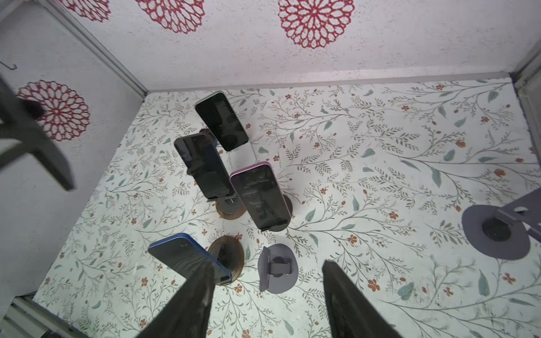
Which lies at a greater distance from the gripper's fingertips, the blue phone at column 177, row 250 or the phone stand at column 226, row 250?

phone stand

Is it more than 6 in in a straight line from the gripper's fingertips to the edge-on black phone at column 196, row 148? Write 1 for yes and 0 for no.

1

